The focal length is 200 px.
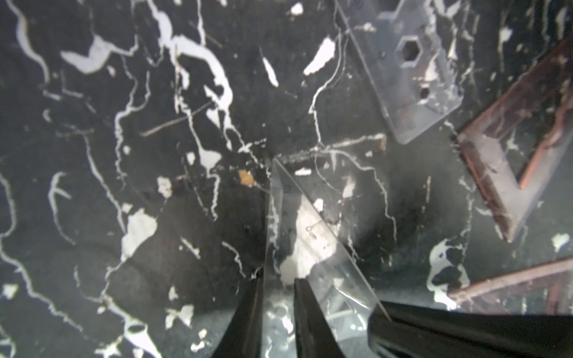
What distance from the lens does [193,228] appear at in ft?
0.279

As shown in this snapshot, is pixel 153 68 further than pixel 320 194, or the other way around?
pixel 320 194

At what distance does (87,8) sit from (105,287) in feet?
0.322

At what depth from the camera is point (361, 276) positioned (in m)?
0.105

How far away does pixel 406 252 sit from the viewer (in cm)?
10.6

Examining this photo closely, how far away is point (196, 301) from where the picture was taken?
0.093m

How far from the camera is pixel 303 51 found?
76mm

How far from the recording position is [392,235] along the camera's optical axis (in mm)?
103

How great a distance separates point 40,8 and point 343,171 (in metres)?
0.117

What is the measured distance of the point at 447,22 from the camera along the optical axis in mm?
83

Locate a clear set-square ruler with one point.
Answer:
[308, 235]

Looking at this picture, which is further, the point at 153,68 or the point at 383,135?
the point at 383,135

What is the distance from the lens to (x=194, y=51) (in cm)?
7.0

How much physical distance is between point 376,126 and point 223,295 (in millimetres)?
99

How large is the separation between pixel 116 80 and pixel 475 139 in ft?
0.496

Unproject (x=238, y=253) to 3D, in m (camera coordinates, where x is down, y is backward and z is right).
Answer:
(0.031, -0.091, -0.021)

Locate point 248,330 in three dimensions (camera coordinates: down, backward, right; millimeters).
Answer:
(46, -68, -12)
